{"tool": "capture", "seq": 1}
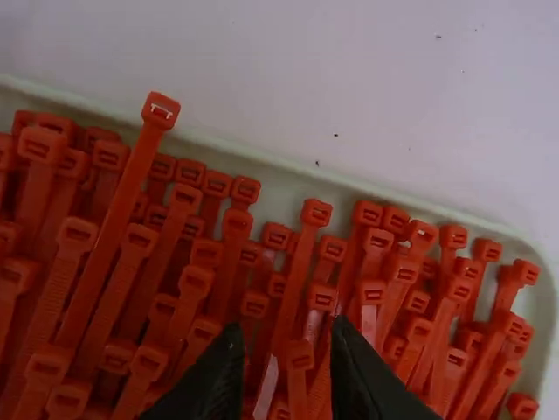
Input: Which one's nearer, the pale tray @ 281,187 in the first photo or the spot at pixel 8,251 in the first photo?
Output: The spot at pixel 8,251 in the first photo.
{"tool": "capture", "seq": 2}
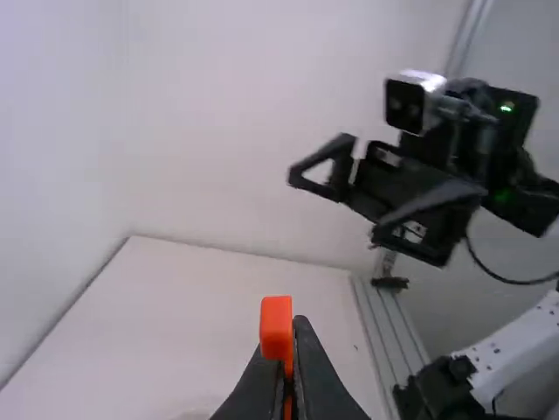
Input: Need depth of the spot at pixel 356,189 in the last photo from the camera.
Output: About 32.9 cm.
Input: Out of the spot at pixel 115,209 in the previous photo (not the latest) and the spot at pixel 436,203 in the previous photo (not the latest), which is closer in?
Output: The spot at pixel 115,209 in the previous photo (not the latest).
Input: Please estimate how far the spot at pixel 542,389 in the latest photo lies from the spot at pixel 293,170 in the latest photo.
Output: About 154.0 cm.
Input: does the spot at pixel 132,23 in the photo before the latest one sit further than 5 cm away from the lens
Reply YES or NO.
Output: YES.
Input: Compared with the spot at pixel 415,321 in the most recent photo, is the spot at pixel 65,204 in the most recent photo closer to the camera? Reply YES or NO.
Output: YES.
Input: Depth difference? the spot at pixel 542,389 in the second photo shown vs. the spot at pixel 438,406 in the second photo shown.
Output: About 78.5 cm.
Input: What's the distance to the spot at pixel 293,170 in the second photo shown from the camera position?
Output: About 28.3 cm.
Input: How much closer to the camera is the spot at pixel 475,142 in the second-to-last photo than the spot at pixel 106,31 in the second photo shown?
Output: 58.9 cm.
